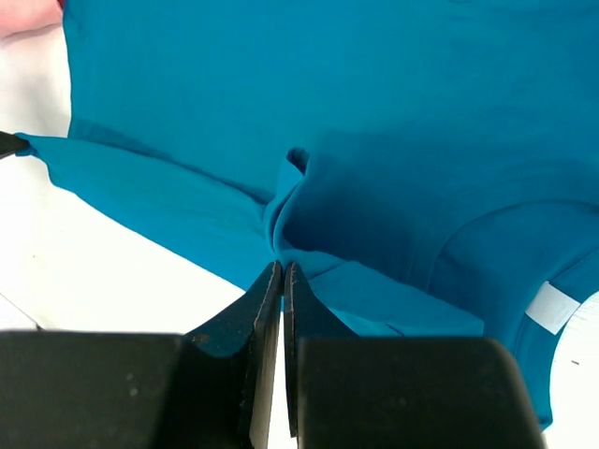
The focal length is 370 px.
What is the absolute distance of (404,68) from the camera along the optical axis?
0.867 feet

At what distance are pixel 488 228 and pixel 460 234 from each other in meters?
0.019

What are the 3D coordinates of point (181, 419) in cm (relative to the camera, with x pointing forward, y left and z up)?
(3.4, 1.1, -1.8)

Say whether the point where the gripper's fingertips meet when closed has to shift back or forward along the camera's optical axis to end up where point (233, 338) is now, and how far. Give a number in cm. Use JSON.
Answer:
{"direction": "back", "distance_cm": 7.7}

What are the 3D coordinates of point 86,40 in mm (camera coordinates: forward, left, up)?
(466, 274, 244)

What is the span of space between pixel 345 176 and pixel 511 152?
0.119 meters

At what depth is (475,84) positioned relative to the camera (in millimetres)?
242

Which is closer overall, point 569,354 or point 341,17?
point 569,354

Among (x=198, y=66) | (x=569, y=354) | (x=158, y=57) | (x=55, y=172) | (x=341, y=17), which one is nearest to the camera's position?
(x=569, y=354)

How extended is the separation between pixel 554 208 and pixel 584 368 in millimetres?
107

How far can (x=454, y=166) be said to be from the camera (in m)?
0.255

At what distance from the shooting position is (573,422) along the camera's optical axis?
243 mm

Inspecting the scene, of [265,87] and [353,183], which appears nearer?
[353,183]

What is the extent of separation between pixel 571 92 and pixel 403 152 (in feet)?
0.343

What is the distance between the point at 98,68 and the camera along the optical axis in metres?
0.460

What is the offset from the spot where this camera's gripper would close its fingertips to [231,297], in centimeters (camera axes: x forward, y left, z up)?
(24.4, 6.7, -5.6)

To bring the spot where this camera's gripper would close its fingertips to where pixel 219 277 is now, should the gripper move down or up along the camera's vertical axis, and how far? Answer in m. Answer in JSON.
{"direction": "down", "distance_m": 0.035}

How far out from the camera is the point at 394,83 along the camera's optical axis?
270mm

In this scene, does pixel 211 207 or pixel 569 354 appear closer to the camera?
pixel 569 354

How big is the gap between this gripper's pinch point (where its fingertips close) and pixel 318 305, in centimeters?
5.4

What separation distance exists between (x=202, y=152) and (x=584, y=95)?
1.035ft

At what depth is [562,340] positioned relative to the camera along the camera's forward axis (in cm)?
23.9

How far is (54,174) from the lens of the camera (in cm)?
48.7

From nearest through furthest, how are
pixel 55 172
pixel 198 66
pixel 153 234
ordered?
pixel 198 66 → pixel 153 234 → pixel 55 172

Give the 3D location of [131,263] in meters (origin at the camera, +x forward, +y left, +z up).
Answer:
(0.484, 0.223, -0.044)

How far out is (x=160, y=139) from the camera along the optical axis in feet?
1.355
